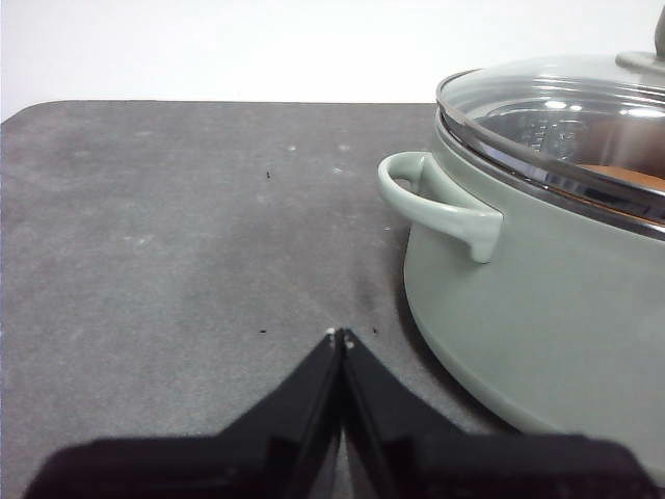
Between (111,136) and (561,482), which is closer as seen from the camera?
(561,482)

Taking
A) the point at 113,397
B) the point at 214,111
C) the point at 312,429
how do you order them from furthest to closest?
the point at 214,111
the point at 113,397
the point at 312,429

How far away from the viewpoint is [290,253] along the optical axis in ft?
1.252

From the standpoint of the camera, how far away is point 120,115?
2.135 feet

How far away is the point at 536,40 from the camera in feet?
2.372

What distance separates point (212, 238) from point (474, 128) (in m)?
0.256

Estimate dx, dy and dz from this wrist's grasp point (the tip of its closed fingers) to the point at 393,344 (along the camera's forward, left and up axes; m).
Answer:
(0.176, -0.033, -0.030)

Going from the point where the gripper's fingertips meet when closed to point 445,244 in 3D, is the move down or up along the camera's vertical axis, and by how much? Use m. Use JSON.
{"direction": "up", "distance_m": 0.032}

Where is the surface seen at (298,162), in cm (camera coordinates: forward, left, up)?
(53.6, 4.7, 9.9)

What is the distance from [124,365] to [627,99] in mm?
365

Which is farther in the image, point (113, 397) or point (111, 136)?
point (111, 136)

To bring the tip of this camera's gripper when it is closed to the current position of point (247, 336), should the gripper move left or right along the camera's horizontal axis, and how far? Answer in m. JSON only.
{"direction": "left", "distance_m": 0.060}

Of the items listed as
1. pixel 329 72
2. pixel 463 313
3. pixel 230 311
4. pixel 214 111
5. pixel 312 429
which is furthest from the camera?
pixel 329 72

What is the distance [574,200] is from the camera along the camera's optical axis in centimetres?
17.2

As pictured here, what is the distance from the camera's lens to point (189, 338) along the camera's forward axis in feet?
0.978

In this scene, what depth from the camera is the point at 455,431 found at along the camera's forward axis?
0.258 ft

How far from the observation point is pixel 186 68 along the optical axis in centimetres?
70.3

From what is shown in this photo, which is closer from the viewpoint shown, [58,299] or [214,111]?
[58,299]

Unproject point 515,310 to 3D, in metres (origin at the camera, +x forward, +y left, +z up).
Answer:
(0.206, -0.076, -0.026)

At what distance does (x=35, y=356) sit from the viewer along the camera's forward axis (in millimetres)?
280

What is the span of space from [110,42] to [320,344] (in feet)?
2.363

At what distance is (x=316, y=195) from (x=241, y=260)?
126mm

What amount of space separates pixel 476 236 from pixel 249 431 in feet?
0.480

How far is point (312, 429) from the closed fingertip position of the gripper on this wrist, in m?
0.040

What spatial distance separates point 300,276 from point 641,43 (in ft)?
2.351

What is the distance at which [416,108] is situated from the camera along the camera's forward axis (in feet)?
2.340

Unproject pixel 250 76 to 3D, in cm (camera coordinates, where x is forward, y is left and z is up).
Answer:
(71.7, 13.5, 26.3)
